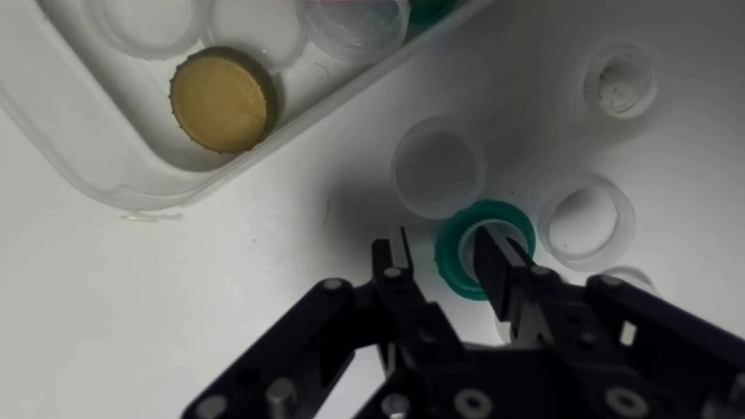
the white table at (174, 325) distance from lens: 18.3 cm
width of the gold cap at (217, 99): 3.9 cm
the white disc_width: 4.1 cm
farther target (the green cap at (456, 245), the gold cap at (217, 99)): The green cap
